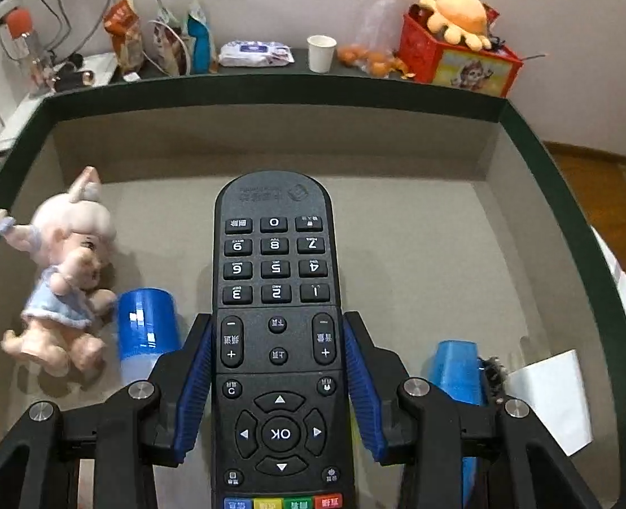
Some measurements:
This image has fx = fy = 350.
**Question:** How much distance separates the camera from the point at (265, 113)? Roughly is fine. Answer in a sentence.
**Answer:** By my estimate, the point at (265, 113) is 7 inches from the camera.

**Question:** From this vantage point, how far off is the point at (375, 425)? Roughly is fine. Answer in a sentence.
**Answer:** From where the picture was taken, the point at (375, 425) is about 3 inches away.

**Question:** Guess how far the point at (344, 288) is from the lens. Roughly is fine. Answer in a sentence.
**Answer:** In camera coordinates, the point at (344, 288) has a depth of 6 inches.

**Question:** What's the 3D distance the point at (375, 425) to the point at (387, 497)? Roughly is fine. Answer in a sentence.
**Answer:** distance from the point at (375, 425) to the point at (387, 497) is roughly 3 inches

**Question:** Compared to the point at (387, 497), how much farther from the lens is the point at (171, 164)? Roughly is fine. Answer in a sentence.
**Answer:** The point at (171, 164) is more remote from the camera than the point at (387, 497) by 3 inches.

